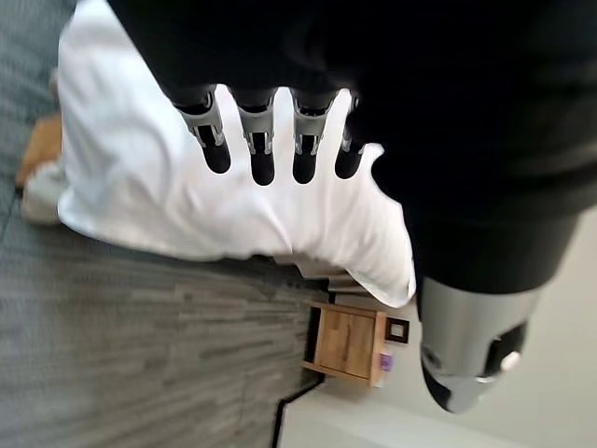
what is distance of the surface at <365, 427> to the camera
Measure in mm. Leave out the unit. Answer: 1288
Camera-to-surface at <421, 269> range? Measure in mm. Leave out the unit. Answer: 70
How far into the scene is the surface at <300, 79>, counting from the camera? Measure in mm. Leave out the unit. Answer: 75
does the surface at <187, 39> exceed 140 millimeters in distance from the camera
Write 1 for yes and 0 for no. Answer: 0
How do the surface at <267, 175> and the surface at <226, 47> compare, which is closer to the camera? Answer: surface at <226, 47>
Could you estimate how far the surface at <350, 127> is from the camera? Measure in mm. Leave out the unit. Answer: 66
